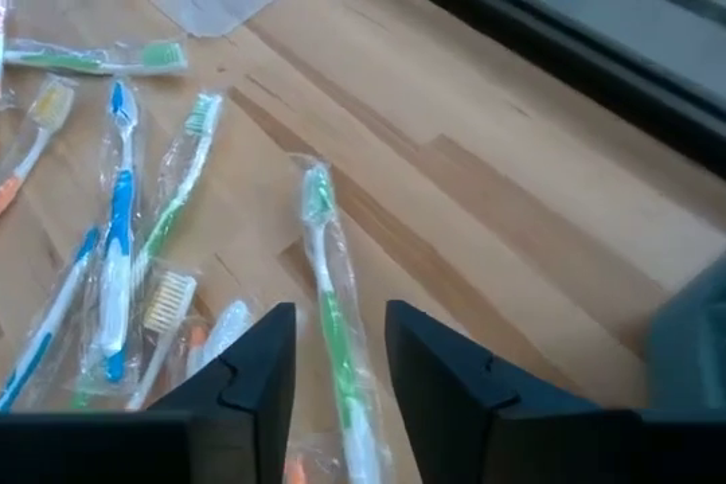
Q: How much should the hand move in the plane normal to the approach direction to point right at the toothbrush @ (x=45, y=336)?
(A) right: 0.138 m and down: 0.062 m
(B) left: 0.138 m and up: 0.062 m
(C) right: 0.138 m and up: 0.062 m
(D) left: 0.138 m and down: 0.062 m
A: D
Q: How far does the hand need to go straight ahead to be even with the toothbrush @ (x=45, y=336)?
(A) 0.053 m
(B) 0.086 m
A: B
